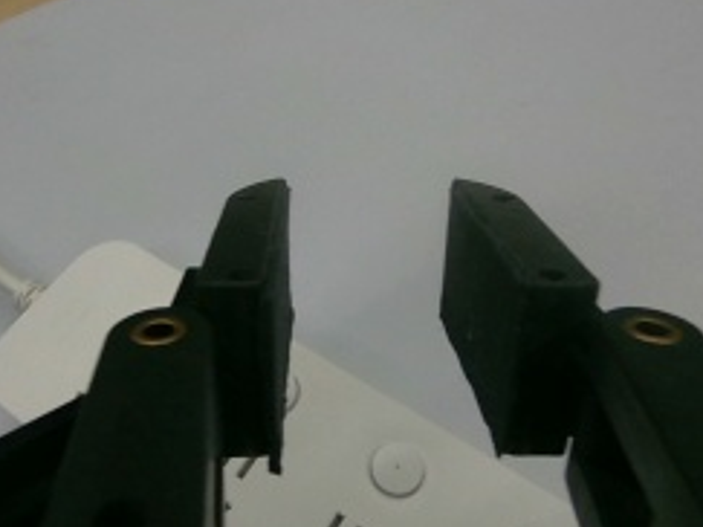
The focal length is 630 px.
A grasp on the round button located at (397, 464) requires a jaw opening of about 0.6 inches.
